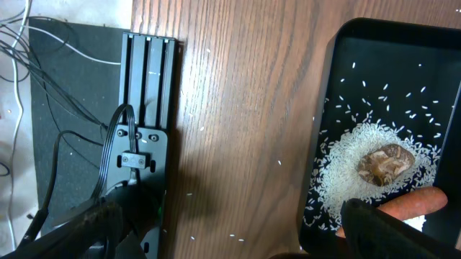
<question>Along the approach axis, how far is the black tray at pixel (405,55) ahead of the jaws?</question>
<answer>210 mm</answer>
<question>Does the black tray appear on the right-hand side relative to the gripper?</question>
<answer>Yes</answer>
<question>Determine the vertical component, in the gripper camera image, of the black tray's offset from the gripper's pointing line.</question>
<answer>Up: 32 mm</answer>
